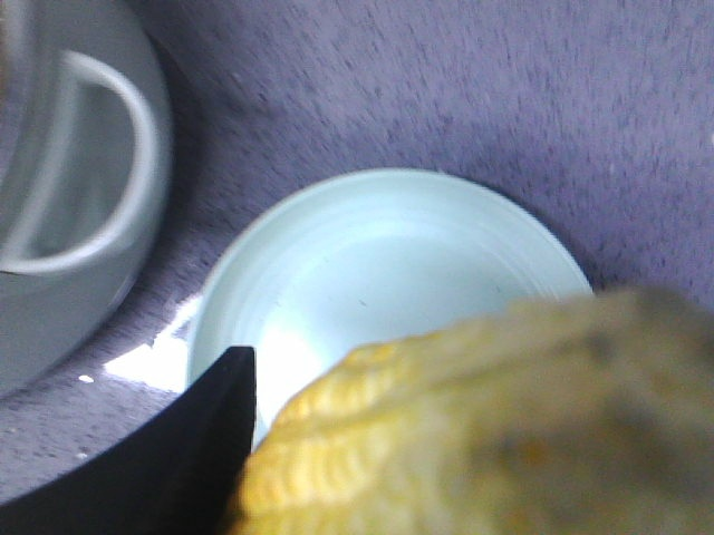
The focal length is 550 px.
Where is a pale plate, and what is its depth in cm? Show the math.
Pixel: (380, 255)
Edges: (190, 355), (519, 208)
Size in the image = √((519 − 190)² + (355 − 208)²) = 360 px
True size ≈ 17.4 cm
Depth = focal length × true size ÷ size in the image = 550 × 17.4 ÷ 360 = 26.6 cm
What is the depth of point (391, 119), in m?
0.302
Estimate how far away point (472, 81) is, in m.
0.304
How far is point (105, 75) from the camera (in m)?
0.186
